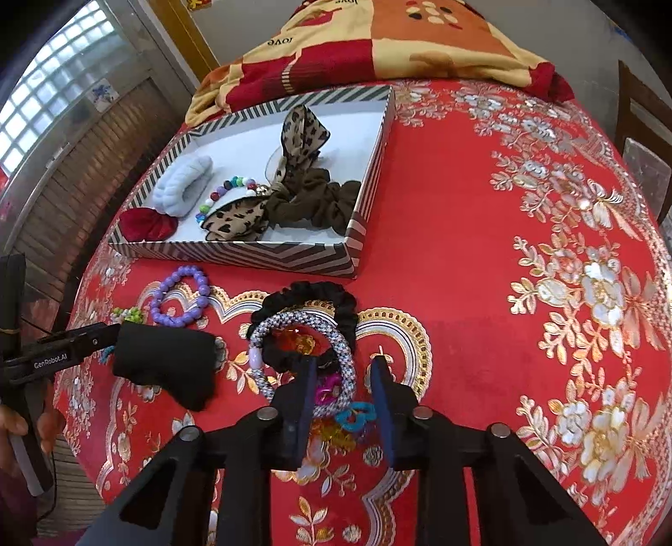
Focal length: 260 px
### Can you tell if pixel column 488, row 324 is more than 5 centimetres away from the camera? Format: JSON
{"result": true}

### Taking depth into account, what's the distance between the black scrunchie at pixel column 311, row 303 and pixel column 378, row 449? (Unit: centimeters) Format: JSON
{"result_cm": 9.5}

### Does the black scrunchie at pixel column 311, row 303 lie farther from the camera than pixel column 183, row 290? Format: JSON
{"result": false}

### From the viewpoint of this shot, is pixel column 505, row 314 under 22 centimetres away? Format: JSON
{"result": true}

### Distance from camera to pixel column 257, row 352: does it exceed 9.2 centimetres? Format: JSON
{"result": true}

